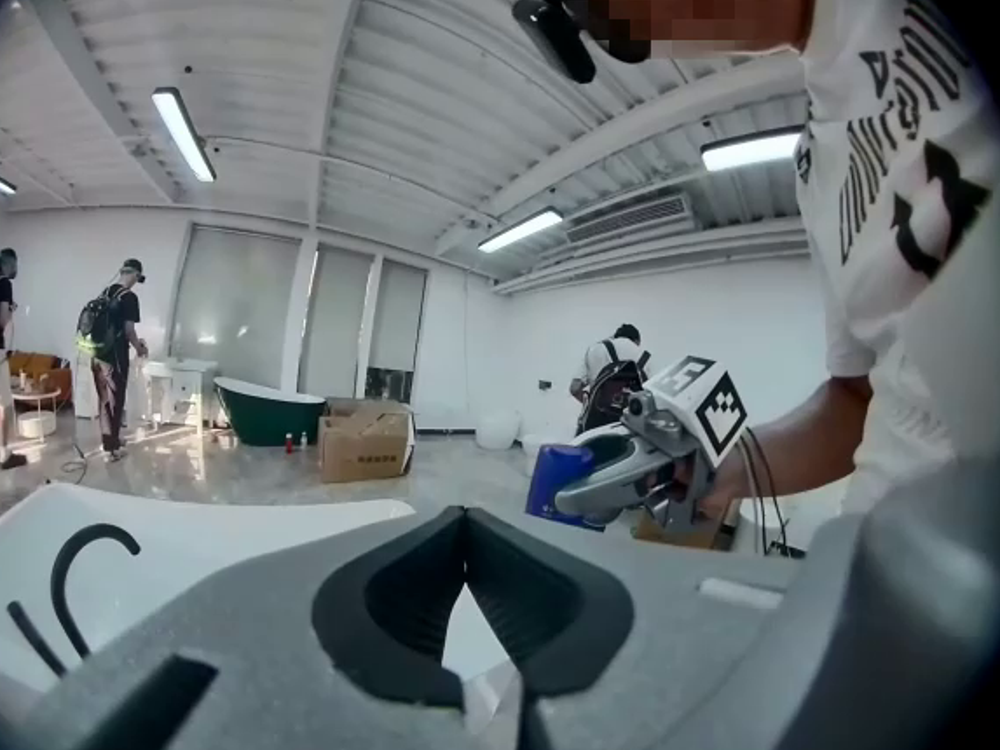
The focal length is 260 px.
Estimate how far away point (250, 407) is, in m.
2.343
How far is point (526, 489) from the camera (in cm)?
262.3
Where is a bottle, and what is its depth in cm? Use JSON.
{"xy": [557, 478], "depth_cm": 21.0}
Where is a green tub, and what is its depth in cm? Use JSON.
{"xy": [269, 409], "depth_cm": 245.4}
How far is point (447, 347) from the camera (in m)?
4.298
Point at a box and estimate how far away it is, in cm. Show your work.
Location: (362, 443)
Edge pixels: (320, 441), (414, 441)
Size in the image = 414 − 320 = 94 px
Real size ≈ 84.1 cm
Distance = focal length × real size ÷ size in the image = 260 × 84.1 ÷ 94 = 232.6 cm
